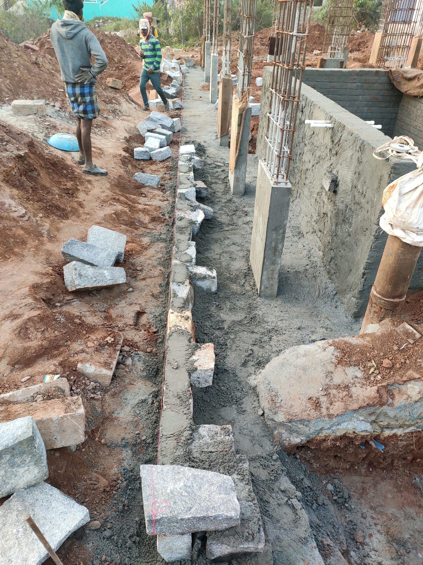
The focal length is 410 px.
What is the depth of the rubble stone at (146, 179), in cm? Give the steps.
Opposite edges: (133, 177), (160, 181)
True size ≈ 34.9 cm
Apparent size = sqrt((160 - 133)^2 + (181 - 177)^2) = 27 px
Depth = focal length * true size / apparent size = 410 * 34.9 / 27 = 530.0 cm
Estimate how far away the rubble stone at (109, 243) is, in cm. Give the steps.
Opposite edges: (87, 236), (124, 250)
True size ≈ 33.6 cm
Apparent size = sqrt((124 - 87)^2 + (250 - 236)^2) = 40 px
Depth = focal length * true size / apparent size = 410 * 33.6 / 40 = 344.4 cm
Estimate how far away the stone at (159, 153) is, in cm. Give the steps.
Opposite edges: (150, 157), (171, 150)
True size ≈ 31.8 cm
Apparent size = sqrt((171 - 150)^2 + (157 - 150)^2) = 22 px
Depth = focal length * true size / apparent size = 410 * 31.8 / 22 = 592.6 cm
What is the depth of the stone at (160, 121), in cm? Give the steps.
Opposite edges: (147, 116), (173, 129)
True size ≈ 54.3 cm
Apparent size = sqrt((173 - 147)^2 + (129 - 116)^2) = 29 px
Depth = focal length * true size / apparent size = 410 * 54.3 / 29 = 767.7 cm
